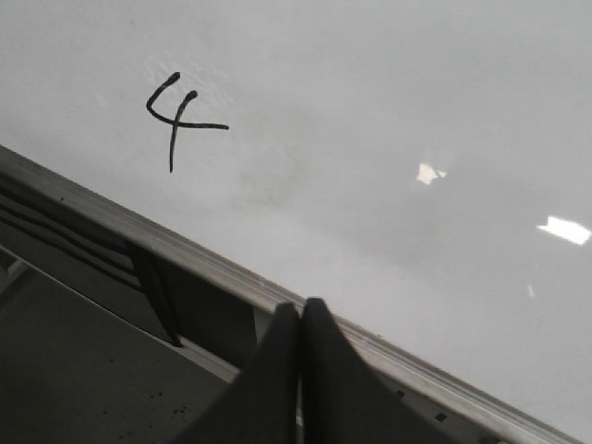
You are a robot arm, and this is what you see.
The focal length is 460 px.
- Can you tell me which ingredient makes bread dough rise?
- Yeast
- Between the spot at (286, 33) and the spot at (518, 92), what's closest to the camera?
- The spot at (518, 92).
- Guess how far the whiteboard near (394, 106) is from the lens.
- 25.5 cm.
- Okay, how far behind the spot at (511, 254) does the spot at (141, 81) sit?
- 6.5 cm.
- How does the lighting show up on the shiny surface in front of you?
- It leaves a few bright, glaring reflections on the right side of the surface.
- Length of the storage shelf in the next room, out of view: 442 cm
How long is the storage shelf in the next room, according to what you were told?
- 442 cm
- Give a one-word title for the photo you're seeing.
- Whiteboard
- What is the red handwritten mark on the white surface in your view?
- The handwritten mark is black, not red, and it looks like the number 4.
